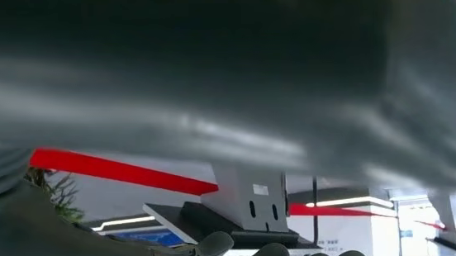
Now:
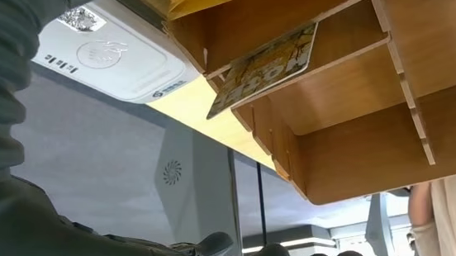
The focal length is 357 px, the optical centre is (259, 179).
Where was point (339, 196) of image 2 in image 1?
out of view
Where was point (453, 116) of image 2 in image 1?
out of view
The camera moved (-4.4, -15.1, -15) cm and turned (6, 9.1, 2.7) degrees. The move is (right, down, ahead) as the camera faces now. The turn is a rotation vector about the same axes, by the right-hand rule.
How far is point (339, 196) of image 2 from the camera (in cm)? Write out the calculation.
Same point in image 1: out of view, so can't triangulate
Depth by eye ≈ 28.2 cm
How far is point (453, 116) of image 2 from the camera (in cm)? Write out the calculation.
Same point in image 1: out of view, so can't triangulate
Depth by eye ≈ 25.0 cm
